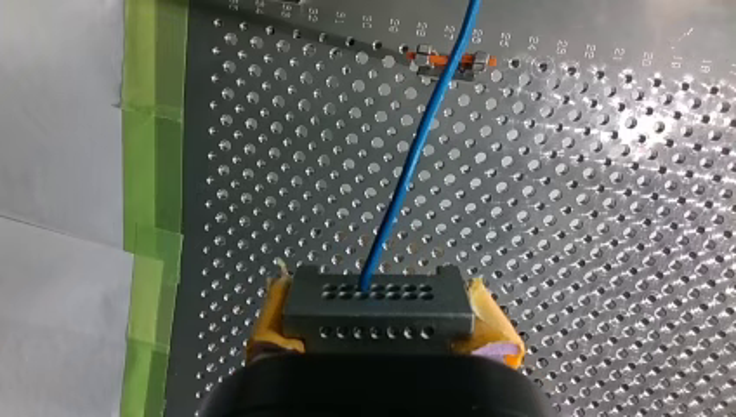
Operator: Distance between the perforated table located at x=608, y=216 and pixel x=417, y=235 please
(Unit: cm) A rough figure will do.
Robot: 15cm
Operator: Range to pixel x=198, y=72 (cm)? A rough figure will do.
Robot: 40cm
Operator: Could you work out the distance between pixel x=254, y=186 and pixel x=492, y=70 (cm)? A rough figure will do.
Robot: 20cm
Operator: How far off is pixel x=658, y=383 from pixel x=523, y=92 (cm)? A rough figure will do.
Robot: 26cm
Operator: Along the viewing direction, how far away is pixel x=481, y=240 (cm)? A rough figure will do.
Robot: 41cm
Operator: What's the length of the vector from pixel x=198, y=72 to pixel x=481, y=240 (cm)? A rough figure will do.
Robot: 26cm
